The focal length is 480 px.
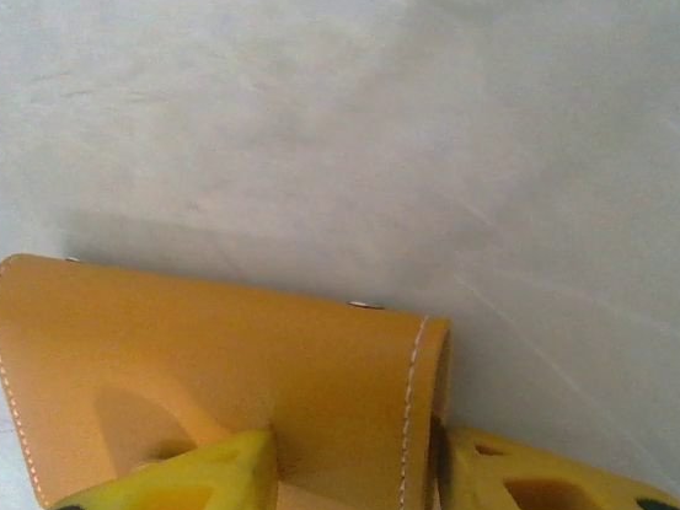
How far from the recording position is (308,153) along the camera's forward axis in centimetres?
9.1

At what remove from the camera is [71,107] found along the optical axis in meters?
0.114

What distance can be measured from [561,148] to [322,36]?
0.044 meters

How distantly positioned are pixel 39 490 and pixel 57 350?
4.9 centimetres

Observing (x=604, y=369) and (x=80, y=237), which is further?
(x=80, y=237)

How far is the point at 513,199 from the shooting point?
77mm

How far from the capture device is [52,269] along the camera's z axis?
113 millimetres

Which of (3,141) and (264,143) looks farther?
(3,141)

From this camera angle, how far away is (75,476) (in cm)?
11.8

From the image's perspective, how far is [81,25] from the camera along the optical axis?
4.19 inches

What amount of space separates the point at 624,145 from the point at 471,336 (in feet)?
0.128

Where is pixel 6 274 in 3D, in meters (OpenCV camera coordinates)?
(-0.078, 0.005, 0.114)

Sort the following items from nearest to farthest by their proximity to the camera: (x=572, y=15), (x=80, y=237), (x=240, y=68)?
(x=572, y=15), (x=240, y=68), (x=80, y=237)

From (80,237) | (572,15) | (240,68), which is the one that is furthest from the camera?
(80,237)

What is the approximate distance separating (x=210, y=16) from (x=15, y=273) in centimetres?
7.5

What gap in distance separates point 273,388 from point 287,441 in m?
0.011

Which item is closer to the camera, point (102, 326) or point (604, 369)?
point (604, 369)

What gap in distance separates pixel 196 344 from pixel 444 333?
0.153ft

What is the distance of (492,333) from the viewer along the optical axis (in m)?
0.084

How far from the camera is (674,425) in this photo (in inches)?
2.95

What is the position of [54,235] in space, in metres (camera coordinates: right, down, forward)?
(-0.075, -0.005, 0.128)

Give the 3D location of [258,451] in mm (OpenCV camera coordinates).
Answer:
(-13, 32, 78)

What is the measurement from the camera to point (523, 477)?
0.226ft
